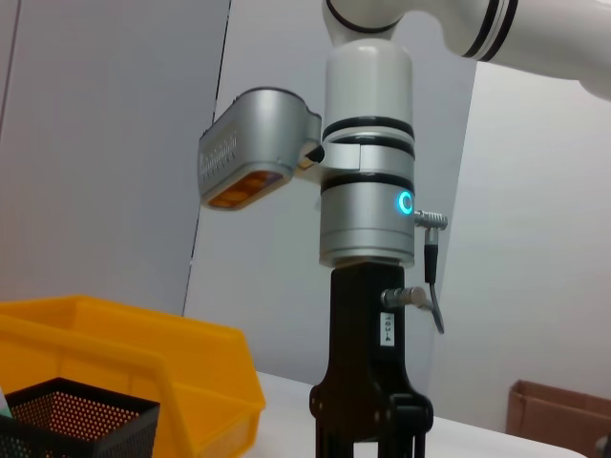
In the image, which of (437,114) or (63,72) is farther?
(437,114)

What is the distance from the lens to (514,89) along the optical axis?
2573mm

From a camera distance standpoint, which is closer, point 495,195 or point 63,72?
point 63,72

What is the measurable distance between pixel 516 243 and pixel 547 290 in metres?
0.252

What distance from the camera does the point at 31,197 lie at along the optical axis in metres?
0.594

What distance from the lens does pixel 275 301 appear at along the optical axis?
92.5cm

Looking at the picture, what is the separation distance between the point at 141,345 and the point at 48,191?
19.8 cm

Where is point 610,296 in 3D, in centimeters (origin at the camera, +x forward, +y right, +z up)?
(261.8, 138.5, -28.9)

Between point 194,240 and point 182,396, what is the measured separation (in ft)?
1.410

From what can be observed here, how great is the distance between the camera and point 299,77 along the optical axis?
3.070 feet

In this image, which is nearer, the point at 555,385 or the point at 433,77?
the point at 433,77

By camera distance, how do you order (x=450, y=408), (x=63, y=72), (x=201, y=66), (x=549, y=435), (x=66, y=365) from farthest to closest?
1. (x=450, y=408)
2. (x=549, y=435)
3. (x=201, y=66)
4. (x=63, y=72)
5. (x=66, y=365)

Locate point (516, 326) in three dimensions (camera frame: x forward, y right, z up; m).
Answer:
(2.668, 0.990, -0.434)

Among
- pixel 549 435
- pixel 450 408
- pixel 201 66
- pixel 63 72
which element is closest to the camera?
pixel 63 72

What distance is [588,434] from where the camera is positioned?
2.285 meters

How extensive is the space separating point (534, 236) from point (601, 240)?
28.6 cm

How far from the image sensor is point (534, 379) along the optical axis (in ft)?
8.728

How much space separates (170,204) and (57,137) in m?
0.255

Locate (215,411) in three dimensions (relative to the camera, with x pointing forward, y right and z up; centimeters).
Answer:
(52.4, -7.5, -16.2)

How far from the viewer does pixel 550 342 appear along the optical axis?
8.712 feet

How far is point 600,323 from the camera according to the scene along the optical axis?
8.633ft

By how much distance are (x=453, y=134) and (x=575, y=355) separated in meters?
2.126

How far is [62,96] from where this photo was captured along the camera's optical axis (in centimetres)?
62.1
